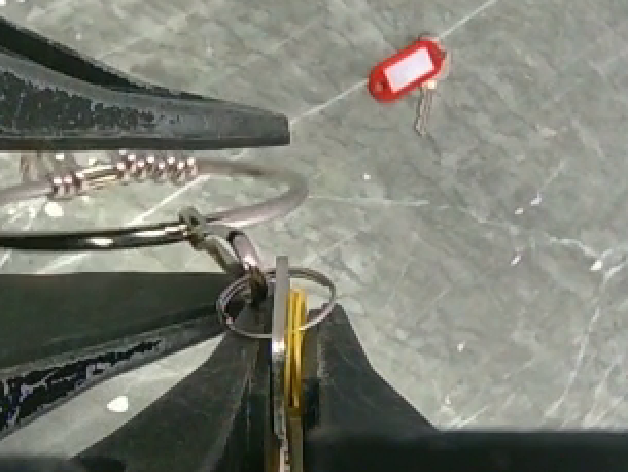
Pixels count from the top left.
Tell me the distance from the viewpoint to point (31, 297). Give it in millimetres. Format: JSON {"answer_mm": 152}
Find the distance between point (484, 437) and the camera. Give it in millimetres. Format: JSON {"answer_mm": 34}
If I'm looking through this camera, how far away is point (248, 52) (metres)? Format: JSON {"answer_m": 0.414}
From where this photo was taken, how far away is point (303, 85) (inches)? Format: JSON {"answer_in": 17.0}
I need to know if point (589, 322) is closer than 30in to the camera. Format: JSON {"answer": true}
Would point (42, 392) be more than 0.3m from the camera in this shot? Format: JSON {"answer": false}
